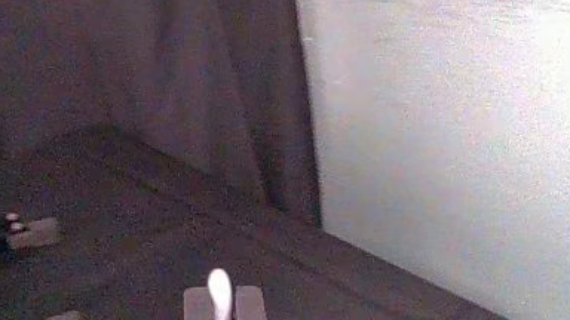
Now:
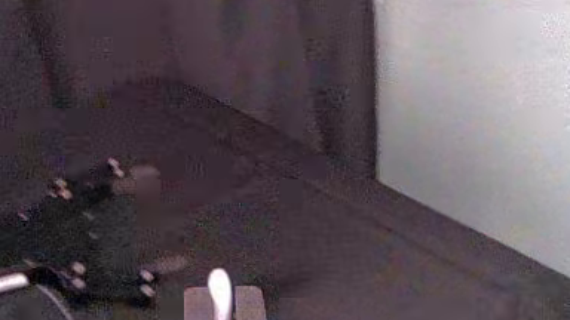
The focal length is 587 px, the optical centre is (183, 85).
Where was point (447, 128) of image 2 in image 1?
[383, 163]
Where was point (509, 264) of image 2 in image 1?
[426, 298]
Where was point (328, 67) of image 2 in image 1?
[264, 108]
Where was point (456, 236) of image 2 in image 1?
[375, 272]
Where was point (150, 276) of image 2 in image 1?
out of view
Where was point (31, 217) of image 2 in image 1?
out of view
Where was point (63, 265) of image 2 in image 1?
out of view
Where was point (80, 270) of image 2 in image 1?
out of view
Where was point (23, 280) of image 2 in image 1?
out of view
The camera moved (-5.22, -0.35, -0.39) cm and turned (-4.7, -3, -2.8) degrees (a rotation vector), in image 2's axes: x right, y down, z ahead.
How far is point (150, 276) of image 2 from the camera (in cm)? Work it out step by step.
Same point in image 1: out of view, so can't triangulate
Depth ≈ 36.6 cm
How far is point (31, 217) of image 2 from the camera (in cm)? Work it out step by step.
Same point in image 1: out of view, so can't triangulate
Depth ≈ 39.4 cm
